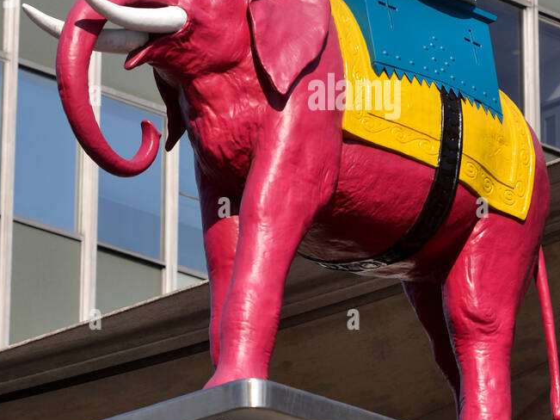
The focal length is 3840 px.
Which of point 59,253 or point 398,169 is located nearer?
point 398,169

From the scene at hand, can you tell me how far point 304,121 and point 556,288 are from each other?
5599mm

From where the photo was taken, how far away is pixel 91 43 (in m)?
11.3

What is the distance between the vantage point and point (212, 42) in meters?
11.6

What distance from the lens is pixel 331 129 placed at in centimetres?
1160

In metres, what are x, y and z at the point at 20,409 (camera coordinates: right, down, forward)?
(-1.15, 0.88, 17.05)

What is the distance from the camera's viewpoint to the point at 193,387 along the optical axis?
55.3 feet

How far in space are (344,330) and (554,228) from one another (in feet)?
3.28

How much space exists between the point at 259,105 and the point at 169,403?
1341 millimetres

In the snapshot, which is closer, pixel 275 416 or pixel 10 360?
pixel 275 416

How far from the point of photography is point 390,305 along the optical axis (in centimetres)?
1592

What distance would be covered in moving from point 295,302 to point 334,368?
1.01 meters

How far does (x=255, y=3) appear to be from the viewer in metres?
11.7

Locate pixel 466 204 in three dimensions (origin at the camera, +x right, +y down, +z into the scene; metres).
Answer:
(0.60, -0.02, 12.32)

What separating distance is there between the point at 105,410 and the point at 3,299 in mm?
14415

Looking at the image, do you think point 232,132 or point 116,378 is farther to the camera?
point 116,378

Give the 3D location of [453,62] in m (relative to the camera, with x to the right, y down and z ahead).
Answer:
(0.56, -0.48, 12.46)

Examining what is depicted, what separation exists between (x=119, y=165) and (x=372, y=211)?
0.89 meters

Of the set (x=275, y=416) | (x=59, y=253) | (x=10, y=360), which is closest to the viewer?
(x=275, y=416)

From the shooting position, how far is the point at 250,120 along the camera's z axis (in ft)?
38.0

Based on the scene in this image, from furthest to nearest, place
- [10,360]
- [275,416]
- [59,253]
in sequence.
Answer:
[59,253], [10,360], [275,416]

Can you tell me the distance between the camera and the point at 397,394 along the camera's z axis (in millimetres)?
17069

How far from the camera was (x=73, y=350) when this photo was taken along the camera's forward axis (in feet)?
52.5
